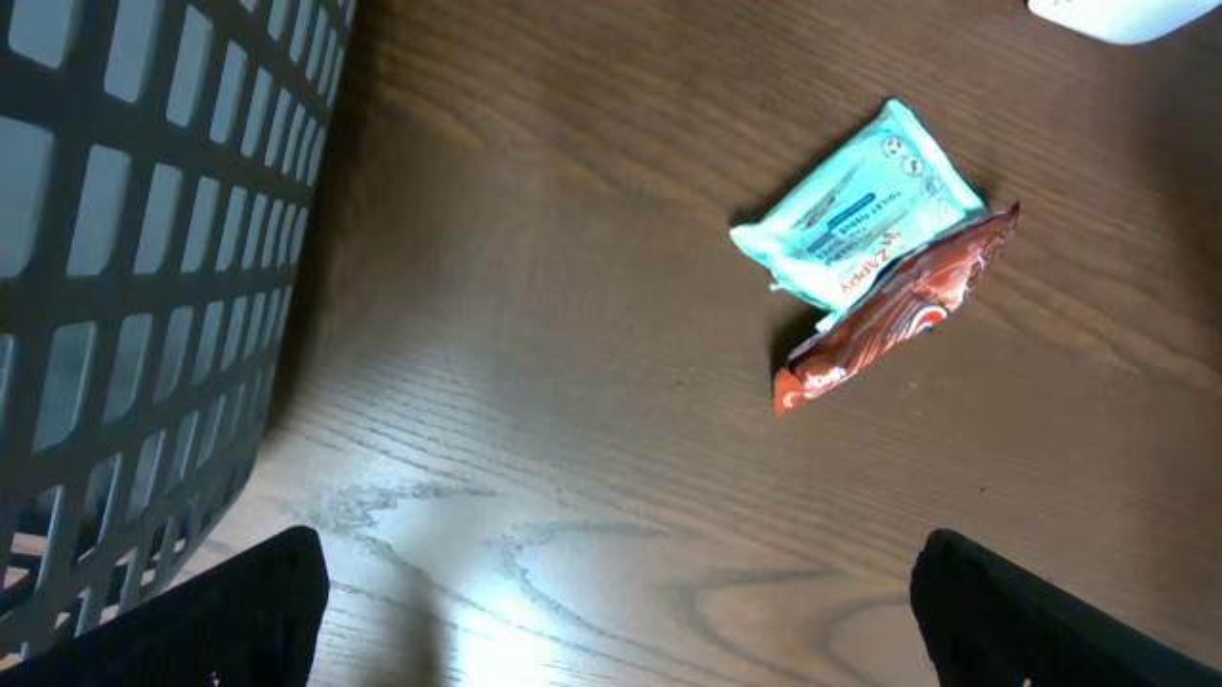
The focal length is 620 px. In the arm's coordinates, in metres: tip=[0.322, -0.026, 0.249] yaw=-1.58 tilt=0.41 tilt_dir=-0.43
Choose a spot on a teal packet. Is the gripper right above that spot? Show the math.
Teal packet: at (884, 199)
Where the gripper would land: (532, 365)
Offset right in the picture ≈ 0.190 m
Offset up in the picture ≈ 0.094 m
Picture right, in the arm's axes = (cos(yaw), sin(yaw)) = (cos(-1.58), sin(-1.58)) = (-0.009, -1.000)
Picture up, in the arm's axes = (-sin(yaw), cos(yaw)) = (1.000, -0.009)
Move = offset right × picture right + offset up × picture up = 0.190 × (-0.009, -1.000) + 0.094 × (1.000, -0.009) = (0.092, -0.191) m
Goal = tip + move = (0.322, -0.026) + (0.092, -0.191) = (0.414, -0.217) m
Length of the move = √(0.092² + (-0.191)²) = 0.212 m
Lined up (within 0.02 m)? 0.212 ≥ 0.02, so no
